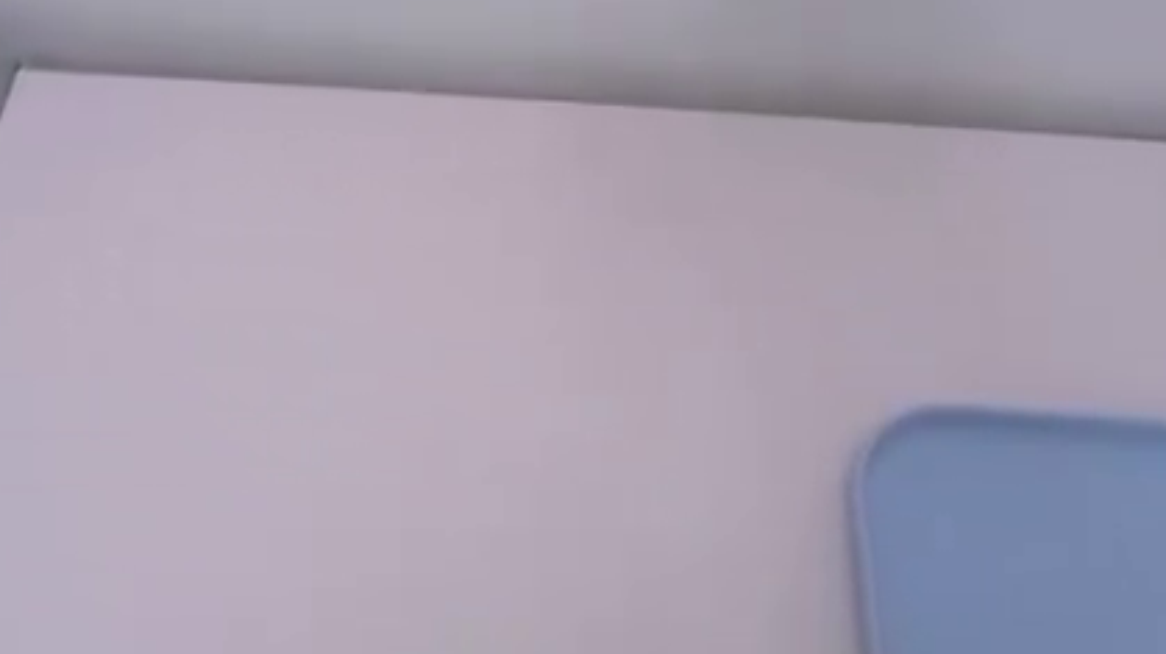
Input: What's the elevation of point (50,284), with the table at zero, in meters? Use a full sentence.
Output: Point (50,284) is 0.000 m above the table.
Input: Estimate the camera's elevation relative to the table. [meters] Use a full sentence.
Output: The lens's height over the table is 0.332 m.
